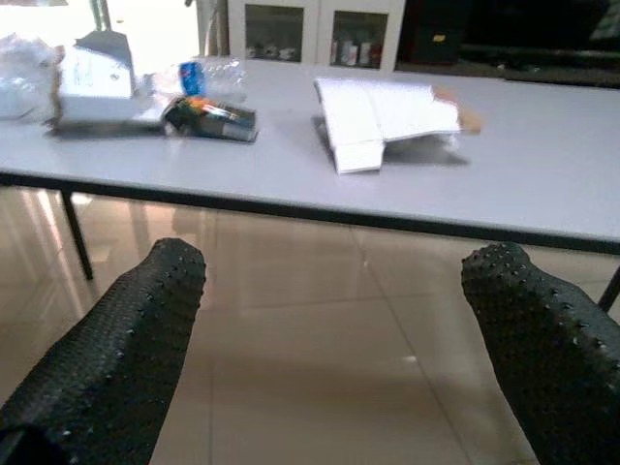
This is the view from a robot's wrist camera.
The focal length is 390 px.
Which of pixel (452, 232) and pixel (523, 325) is the camera farther from?
pixel (452, 232)
Let me check the distance from pixel (602, 361) to pixel (452, 232). In cm, please. No need to be exact.
24
Give the depth of pixel (165, 274) relative to the camera. In cm, please. No need to be exact.
8
Report the point-to-point distance between pixel (599, 336) and pixel (165, 274). In cm, please. No need to be exact.
8
Which has the lower depth value, pixel (599, 336) or pixel (181, 247)?
pixel (599, 336)
Is the distance from the camera to pixel (409, 117) greater than the distance to pixel (602, 361)?
Yes.
